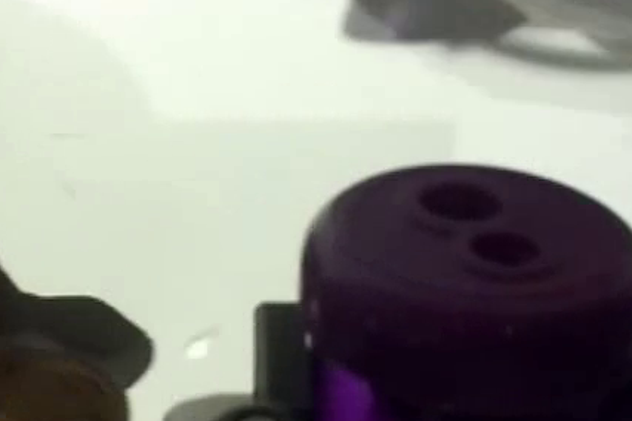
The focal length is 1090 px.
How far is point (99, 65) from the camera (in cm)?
29.3
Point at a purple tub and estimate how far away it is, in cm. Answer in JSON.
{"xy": [480, 380], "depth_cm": 12.7}
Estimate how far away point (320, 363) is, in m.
0.14
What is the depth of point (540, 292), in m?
0.13
